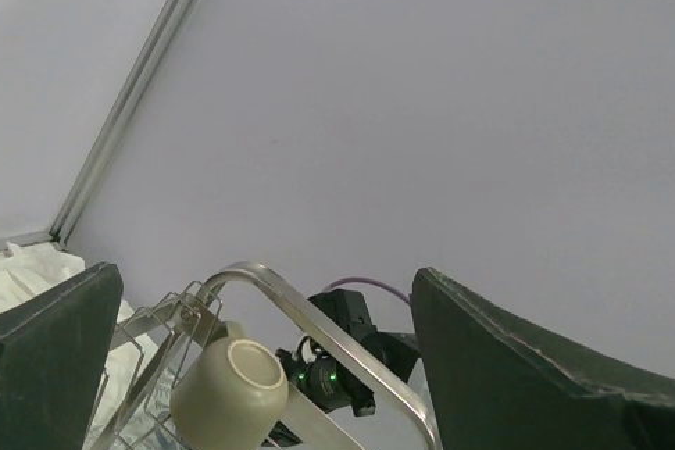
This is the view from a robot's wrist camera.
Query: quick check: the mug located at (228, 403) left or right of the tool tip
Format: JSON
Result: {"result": "left"}
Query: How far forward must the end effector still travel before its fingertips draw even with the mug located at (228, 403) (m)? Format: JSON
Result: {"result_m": 0.032}
